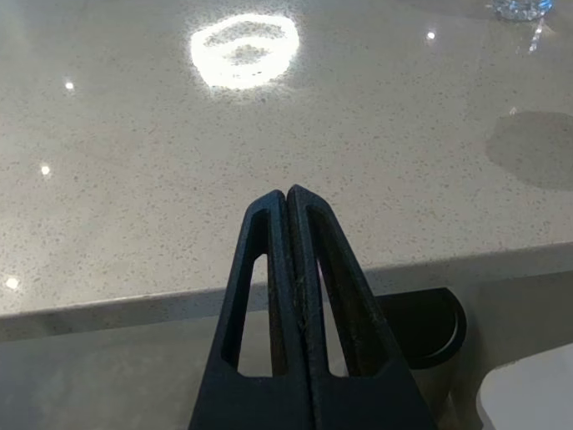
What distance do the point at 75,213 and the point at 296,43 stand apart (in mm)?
331

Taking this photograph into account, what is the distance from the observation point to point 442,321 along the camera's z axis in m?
0.982

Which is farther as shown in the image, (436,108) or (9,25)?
(9,25)

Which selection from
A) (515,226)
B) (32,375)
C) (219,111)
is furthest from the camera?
(32,375)

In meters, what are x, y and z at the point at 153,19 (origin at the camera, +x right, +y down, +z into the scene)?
(-0.176, -0.257, 0.707)

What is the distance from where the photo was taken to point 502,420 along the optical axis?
1.419 ft

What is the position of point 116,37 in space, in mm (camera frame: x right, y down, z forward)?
(-219, -227, 684)

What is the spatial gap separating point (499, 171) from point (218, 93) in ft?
0.965

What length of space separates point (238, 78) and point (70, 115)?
190 millimetres

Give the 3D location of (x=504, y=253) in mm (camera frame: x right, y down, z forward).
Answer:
(171, 31, 438)

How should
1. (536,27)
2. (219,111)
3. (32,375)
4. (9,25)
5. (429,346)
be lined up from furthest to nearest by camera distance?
1. (32,375)
2. (429,346)
3. (9,25)
4. (536,27)
5. (219,111)

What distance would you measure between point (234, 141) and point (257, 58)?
0.147 m

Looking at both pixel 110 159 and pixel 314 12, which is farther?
pixel 314 12

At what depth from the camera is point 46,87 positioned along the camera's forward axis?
0.617m

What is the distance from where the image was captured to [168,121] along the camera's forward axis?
55.8cm

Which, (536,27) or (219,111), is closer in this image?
(219,111)

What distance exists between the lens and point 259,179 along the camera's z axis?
494 mm

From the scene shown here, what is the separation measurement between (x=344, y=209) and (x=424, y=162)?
0.309 feet

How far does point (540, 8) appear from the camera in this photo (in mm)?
638

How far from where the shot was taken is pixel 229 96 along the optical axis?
1.911 ft

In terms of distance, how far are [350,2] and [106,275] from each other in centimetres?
47.6

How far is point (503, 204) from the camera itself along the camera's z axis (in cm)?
46.7

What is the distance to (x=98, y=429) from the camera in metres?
1.172
